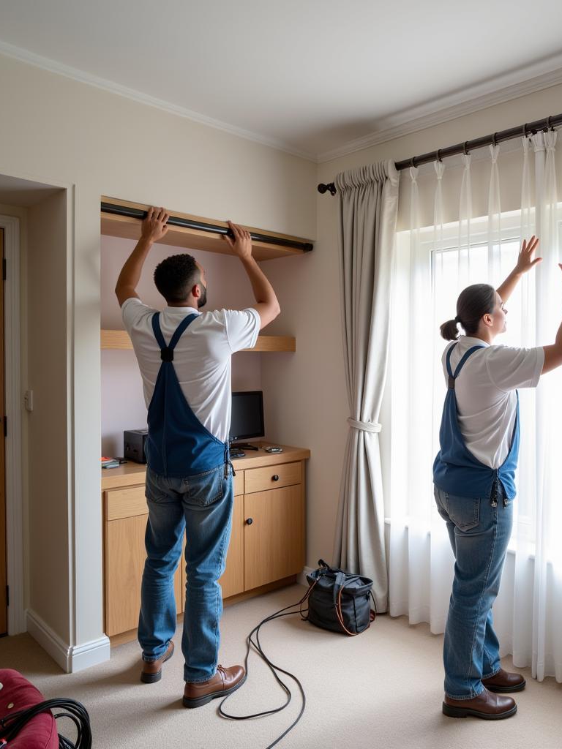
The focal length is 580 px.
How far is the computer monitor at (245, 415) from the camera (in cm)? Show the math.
Edges: (247, 391), (247, 439)
True span: about 30.8 cm
Span in the image = 439 - 391 = 48 px
Depth = focal length * true span / span in the image = 580 * 30.8 / 48 = 372.2 cm
